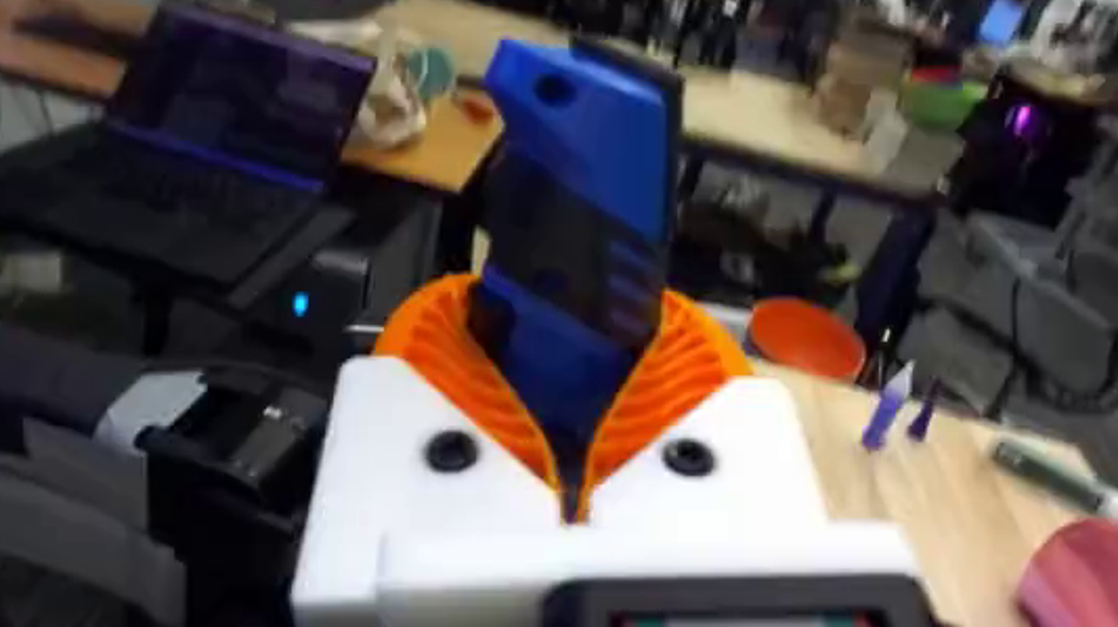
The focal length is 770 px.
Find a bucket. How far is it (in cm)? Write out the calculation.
Position in the image: (806, 336)
Endpoints: (750, 318), (865, 357)
Size in the image = sqrt((865 - 750)**2 + (357 - 318)**2) = 121 px
Actual size ~ 15.1 cm
Depth = focal length * actual size / size in the image = 770 * 15.1 / 121 = 96.1 cm
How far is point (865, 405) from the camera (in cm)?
87.5
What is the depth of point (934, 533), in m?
0.710
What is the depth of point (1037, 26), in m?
4.391
